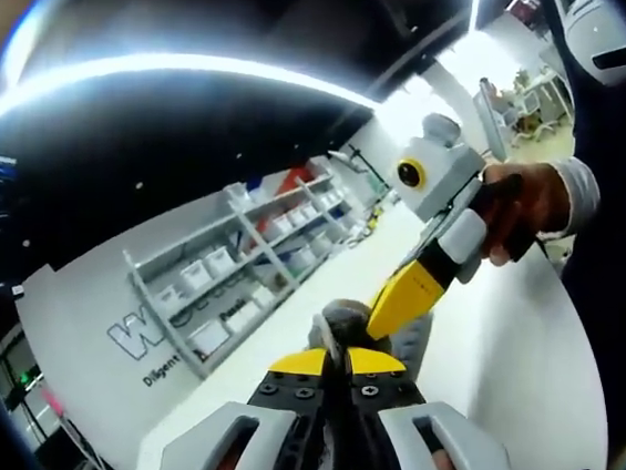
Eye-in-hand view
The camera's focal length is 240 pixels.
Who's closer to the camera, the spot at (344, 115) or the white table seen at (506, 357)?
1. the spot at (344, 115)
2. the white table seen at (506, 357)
2
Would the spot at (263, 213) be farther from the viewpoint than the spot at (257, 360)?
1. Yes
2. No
1
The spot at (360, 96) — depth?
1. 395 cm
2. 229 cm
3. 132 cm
1
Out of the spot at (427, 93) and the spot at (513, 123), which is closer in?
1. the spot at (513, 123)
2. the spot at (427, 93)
1
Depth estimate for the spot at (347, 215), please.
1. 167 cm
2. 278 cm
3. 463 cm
3
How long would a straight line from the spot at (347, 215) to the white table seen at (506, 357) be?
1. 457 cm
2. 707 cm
1
